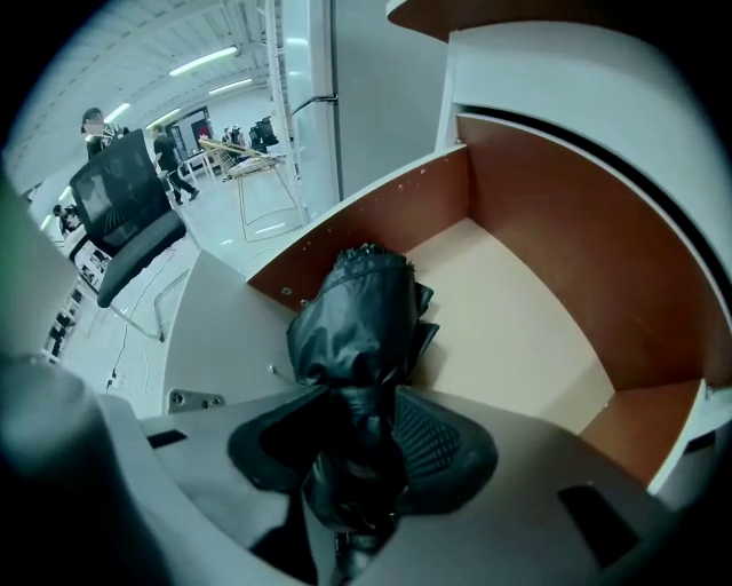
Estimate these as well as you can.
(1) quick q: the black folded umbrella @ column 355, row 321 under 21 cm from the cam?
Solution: yes
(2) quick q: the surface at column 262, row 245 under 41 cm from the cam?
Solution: no
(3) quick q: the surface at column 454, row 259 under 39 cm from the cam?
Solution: yes
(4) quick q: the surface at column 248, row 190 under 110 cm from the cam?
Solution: no
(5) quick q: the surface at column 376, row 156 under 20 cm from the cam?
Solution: no
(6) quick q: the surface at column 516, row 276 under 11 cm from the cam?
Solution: no
